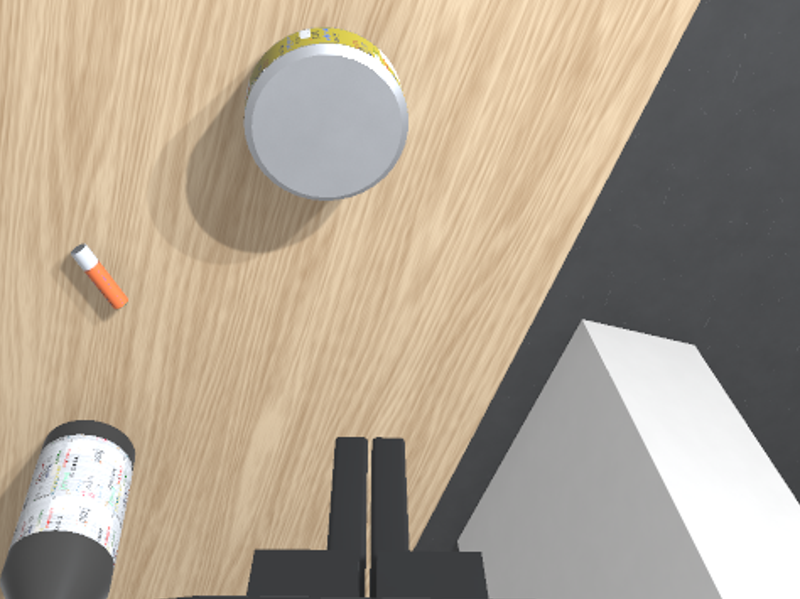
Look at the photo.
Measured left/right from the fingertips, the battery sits 16cm left.
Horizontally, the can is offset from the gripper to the left.
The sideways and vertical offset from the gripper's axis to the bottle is 18cm left and 24cm down.
